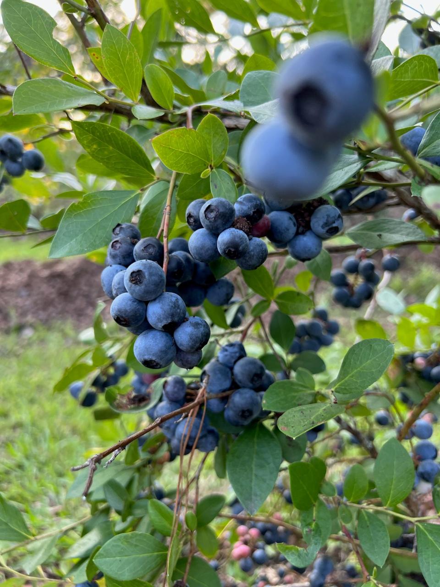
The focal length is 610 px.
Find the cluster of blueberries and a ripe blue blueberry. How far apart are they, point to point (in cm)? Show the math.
Cluster of blueberries: pixel (308, 121), depth ≈ 9.6 cm
Ripe blue blueberry: pixel (326, 91), depth ≈ 9.4 cm
Offset in the image plane ≈ 0.4 cm
Depth offset = 9.6 - 9.4 = 0.2 cm
Distance = √(offset in the image plane² + depth offset²) = √(0.4² + 0.2²) = 0.4 cm
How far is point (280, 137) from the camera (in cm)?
10.4
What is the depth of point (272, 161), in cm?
10.4
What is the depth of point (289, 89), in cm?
9.6
